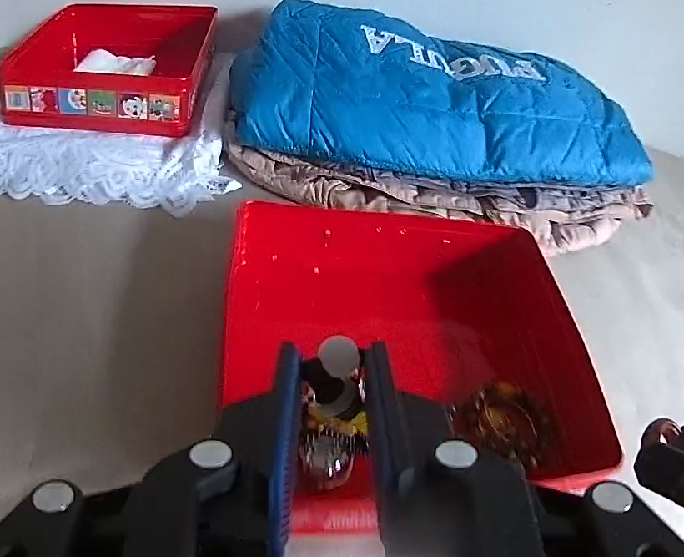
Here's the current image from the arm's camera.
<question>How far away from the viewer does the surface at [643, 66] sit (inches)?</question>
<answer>Its depth is about 28.1 inches.</answer>
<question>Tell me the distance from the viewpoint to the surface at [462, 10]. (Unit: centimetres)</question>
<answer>About 64.9 centimetres from the camera.</answer>
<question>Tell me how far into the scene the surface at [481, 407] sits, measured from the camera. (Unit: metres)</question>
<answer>0.355 metres from the camera.</answer>
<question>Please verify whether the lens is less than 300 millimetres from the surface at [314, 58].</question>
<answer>No.</answer>
